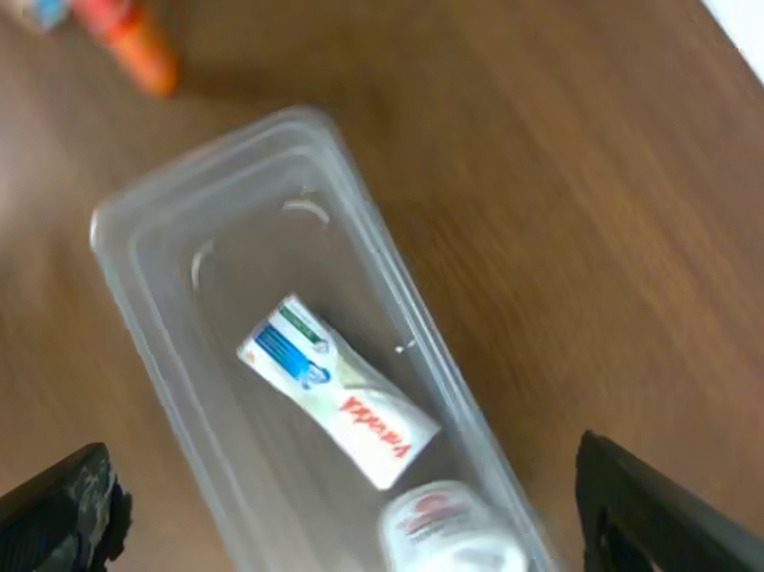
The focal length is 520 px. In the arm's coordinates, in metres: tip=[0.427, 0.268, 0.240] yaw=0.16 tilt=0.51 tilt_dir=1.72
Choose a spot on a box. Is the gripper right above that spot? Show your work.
Box: pixel (338, 389)
Going straight down, the gripper lands at: (324, 371)
Error right in the image: about 0.008 m
Error up in the image: about -0.010 m
Image right, in the arm's axes = (cos(yaw), sin(yaw)) = (cos(0.16), sin(0.16)) = (0.987, 0.159)
Image up, in the arm's axes = (-sin(yaw), cos(yaw)) = (-0.159, 0.987)
Move = error right * image right + error up * image up = 0.008 * (0.987, 0.159) + (-0.010) * (-0.159, 0.987) = (0.009, -0.009) m
New position = tip + move = (0.427, 0.268) + (0.009, -0.009) = (0.436, 0.259) m
Distance to move = sqrt(0.009^2 + (-0.009)^2) = 0.013 m
Lined up (within 0.02 m)? 0.013 < 0.02, so yes
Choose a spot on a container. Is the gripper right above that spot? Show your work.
Container: pixel (122, 237)
Going straight down, the gripper lands at: (324, 371)
Error right in the image: about -0.137 m
Error up in the image: about 0.086 m
Image right, in the arm's axes = (cos(yaw), sin(yaw)) = (cos(0.16), sin(0.16)) = (0.987, 0.159)
Image up, in the arm's axes = (-sin(yaw), cos(yaw)) = (-0.159, 0.987)
Move = error right * image right + error up * image up = -0.137 * (0.987, 0.159) + 0.086 * (-0.159, 0.987) = (-0.149, 0.063) m
New position = tip + move = (0.427, 0.268) + (-0.149, 0.063) = (0.278, 0.331) m
Distance to move = sqrt((-0.149)^2 + 0.063^2) = 0.162 m
Lined up (within 0.02 m)? 0.162 >= 0.02, so no
